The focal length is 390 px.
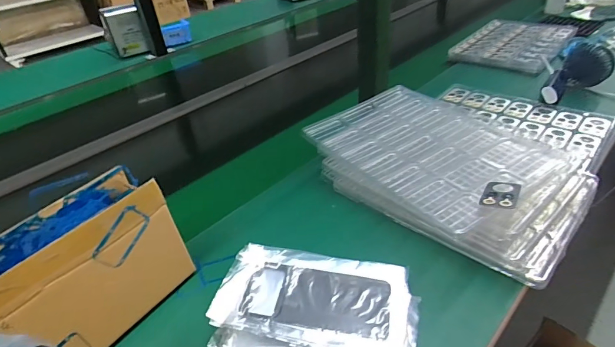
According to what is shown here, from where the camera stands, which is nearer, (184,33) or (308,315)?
(308,315)

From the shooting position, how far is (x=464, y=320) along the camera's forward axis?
0.414m

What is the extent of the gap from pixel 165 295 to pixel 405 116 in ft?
1.484

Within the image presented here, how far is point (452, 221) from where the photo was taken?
442 mm

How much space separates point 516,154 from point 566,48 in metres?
0.544

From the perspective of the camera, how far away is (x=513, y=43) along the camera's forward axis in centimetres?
96.9

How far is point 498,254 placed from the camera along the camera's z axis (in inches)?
17.56

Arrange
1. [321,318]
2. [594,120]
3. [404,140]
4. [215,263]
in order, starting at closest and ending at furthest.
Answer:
[321,318] → [215,263] → [404,140] → [594,120]

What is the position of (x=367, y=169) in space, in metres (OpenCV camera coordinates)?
(0.083, -0.006, 0.538)

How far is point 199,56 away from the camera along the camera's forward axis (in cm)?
132.6

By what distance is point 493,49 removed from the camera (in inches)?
37.97

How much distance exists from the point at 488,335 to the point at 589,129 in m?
0.452

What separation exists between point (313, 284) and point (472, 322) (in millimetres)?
173

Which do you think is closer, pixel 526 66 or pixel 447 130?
pixel 447 130

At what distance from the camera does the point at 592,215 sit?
4.610 ft

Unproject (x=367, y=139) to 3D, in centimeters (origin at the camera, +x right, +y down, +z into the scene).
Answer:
(9.4, -5.3, 60.6)

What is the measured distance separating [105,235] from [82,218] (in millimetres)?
30

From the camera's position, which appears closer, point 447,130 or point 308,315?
point 308,315

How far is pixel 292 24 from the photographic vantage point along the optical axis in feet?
5.577

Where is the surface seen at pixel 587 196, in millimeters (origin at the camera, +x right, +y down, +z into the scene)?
(366, 30, 504)

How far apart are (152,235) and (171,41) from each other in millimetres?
1079

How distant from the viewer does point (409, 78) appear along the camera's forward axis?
1069 millimetres

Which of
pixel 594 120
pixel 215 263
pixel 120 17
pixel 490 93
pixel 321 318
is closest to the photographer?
pixel 321 318
